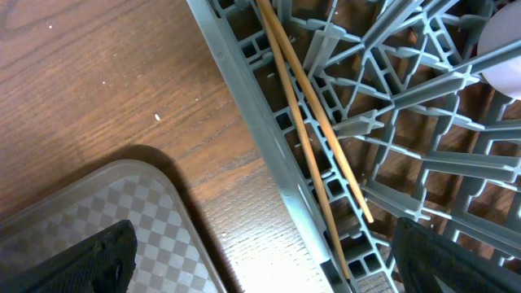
Query: For the tool to point directly at the grey rack seen at 402,13, does it move up or down in the camera picture?
Result: Up, toward the grey rack seen at 402,13.
Query: how far ahead along the gripper direction is the grey rack seen at 402,13
Result: I'd say 10.4 centimetres.
Query: Lateral shift needed to align the end effector with the grey rack seen at 402,13?
Result: Approximately 8.6 centimetres to the right.
